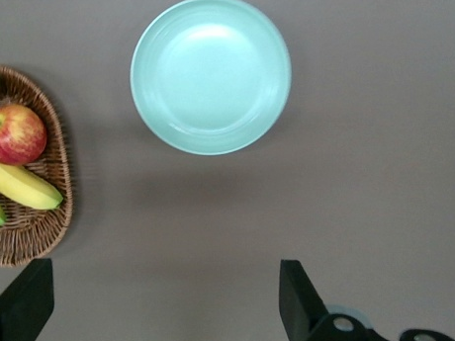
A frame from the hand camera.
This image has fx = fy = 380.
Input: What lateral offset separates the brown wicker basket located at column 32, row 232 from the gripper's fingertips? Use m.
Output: Left: 0.212 m.
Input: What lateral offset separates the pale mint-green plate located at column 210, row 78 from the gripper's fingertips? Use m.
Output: Right: 0.033 m.
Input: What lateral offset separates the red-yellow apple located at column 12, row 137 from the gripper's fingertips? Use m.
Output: Left: 0.202 m.
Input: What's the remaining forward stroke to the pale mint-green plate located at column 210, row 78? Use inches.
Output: Approximately 13.4 in.
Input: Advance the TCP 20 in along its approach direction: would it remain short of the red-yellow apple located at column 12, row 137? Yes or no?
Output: No.
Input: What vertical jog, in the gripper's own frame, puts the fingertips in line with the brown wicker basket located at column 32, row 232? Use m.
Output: Down: 0.122 m.
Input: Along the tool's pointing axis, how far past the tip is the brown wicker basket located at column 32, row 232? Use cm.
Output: Approximately 35.4 cm.
